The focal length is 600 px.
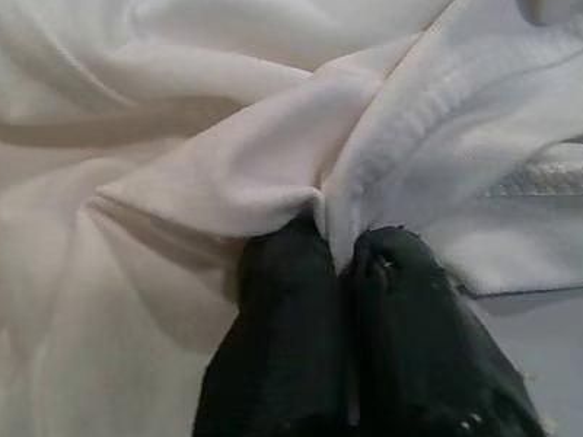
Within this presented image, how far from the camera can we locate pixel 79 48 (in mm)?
91

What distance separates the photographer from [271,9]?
3.54 inches

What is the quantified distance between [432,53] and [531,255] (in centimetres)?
3.7

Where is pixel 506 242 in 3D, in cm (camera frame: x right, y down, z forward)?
(3.6, 0.4, 9.7)

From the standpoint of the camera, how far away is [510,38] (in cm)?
9.3

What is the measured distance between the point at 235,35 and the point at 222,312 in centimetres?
4.4

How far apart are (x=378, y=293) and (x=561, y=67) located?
0.168 ft

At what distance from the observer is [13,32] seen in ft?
0.30

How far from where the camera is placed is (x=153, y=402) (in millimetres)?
85

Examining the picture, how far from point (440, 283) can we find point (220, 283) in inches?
1.40

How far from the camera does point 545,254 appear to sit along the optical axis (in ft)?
0.32

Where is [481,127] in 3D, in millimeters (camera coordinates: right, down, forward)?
(30, -14, 92)

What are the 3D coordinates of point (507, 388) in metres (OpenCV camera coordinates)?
(0.024, 0.019, 0.064)

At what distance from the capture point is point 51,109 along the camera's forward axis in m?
0.10

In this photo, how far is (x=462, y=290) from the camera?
100 mm

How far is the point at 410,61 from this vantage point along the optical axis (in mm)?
88

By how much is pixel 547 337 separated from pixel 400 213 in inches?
1.29
